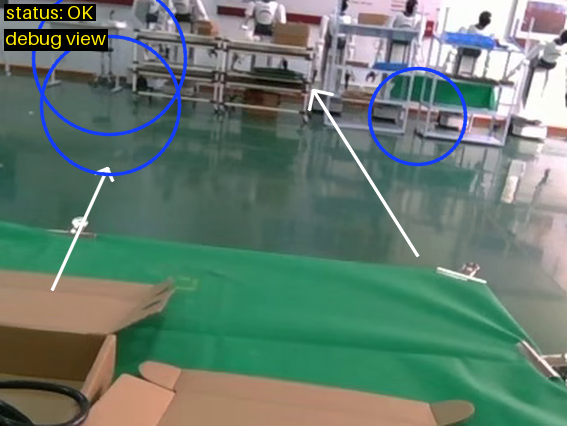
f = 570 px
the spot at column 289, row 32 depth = 6.59 meters
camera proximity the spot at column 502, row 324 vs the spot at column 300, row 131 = the spot at column 502, row 324
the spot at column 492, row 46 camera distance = 6.41 meters
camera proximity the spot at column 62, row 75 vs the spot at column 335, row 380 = the spot at column 335, row 380
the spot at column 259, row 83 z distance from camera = 6.64 meters
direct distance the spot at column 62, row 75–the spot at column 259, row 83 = 2.45 meters
